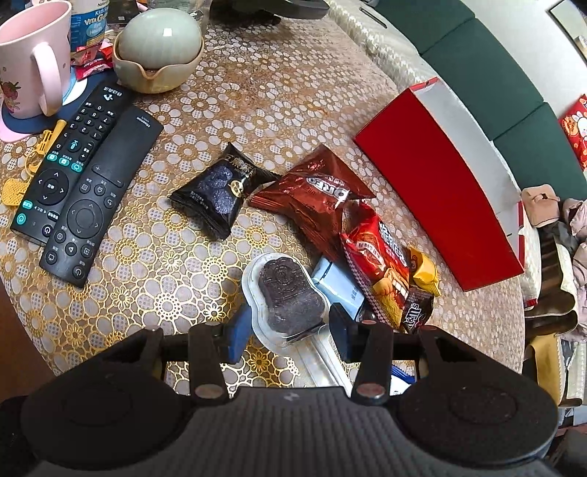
(1) Under 11 centimeters from the camera, the surface at 279,201? (Y/N)
Solution: N
(2) Quick one: depth of the surface at 446,224? Measure in cm. No need to be exact.
Solution: 31 centimeters
(3) How far is the surface at 426,114 from the surface at 351,208? Measure in cm. No need to be exact.
Solution: 14 centimeters
(4) what depth is the surface at 400,209 at
Measure in cm. No need to be exact.
Solution: 33 centimeters
(5) Measure how far the surface at 279,201 and the surface at 446,224 are from each other. Measure in cm. No need to be exact.
Solution: 22 centimeters
(6) Depth reading at the surface at 351,208? Measure in cm. No need to be exact.
Solution: 23 centimeters
(7) Find the distance between the surface at 476,129 and the camera. Measure in cm. No need to be exact.
Solution: 38 centimeters
(8) I'm wondering how far the surface at 476,129 is from the surface at 400,209. Measure in cm. No need to be exact.
Solution: 24 centimeters
